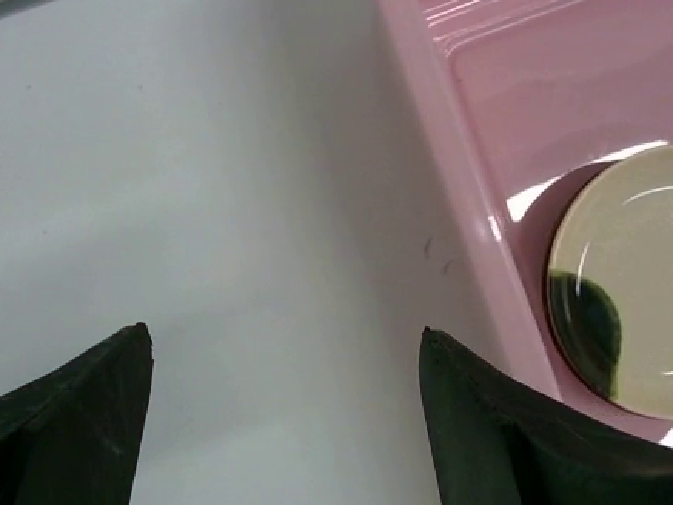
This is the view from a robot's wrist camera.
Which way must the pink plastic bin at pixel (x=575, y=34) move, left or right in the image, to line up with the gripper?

left

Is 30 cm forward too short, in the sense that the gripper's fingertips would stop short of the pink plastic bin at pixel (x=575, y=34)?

no

